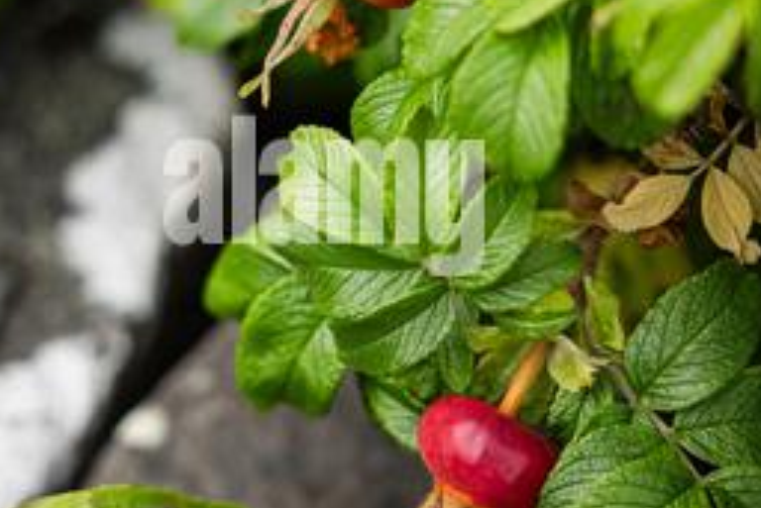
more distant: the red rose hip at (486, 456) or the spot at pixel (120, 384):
The spot at pixel (120, 384).
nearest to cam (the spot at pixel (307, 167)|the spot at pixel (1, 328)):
The spot at pixel (307, 167).
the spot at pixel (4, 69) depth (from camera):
66.5 cm.
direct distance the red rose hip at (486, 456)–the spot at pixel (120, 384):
21.2 cm.
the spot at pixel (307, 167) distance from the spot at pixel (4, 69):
26.3 cm.
